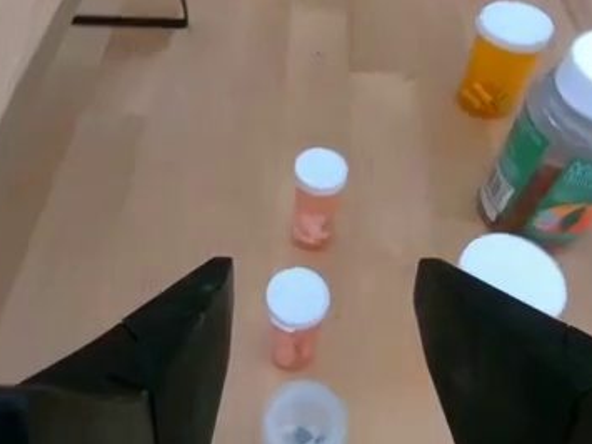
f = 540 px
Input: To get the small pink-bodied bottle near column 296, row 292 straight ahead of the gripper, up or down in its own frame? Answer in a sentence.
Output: In the gripper frame, pointing straight at the small pink-bodied bottle near column 296, row 292 requires the gripper to move down.
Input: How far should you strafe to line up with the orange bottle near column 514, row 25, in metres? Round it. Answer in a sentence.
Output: The lateral offset of the orange bottle near column 514, row 25 from the gripper fingertips is 0.15 m right.
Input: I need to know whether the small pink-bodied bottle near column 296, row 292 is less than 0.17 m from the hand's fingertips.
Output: yes
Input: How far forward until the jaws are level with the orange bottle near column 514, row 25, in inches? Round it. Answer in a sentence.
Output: Looking down the gripper's axis, the fingertips are behind the orange bottle near column 514, row 25 by 11 in.
